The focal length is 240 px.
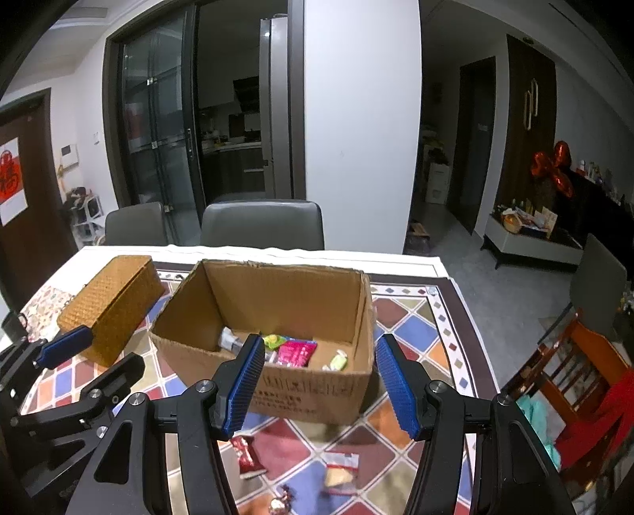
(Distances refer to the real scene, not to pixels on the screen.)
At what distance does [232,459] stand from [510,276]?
2.40 m

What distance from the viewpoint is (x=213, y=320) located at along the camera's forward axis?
0.36 metres

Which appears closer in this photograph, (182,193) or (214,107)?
(182,193)

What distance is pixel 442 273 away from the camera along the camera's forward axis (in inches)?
21.77

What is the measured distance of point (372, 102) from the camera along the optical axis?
978mm

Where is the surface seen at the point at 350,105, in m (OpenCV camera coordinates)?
(0.149, -0.828, 1.004)

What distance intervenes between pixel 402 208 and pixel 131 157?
199.1cm

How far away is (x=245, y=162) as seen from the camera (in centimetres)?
303.5

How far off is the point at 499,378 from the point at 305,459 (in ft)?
4.34

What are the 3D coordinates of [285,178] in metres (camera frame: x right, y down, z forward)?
(-0.213, -0.575, 1.405)

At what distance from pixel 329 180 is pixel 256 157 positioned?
2.25m

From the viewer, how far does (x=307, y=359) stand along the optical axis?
34.2 centimetres

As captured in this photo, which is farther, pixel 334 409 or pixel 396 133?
pixel 396 133

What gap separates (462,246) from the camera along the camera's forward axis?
2173 mm

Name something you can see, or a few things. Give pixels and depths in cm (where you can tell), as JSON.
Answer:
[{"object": "red packet", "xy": [248, 456], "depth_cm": 22.0}, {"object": "clear-wrapped snack", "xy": [341, 473]}, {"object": "pink packet", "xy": [297, 353], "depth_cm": 33.9}, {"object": "small candy", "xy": [281, 501]}]

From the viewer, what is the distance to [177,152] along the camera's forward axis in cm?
130.3

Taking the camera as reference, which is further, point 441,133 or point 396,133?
point 441,133

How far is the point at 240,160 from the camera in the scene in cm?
302.0
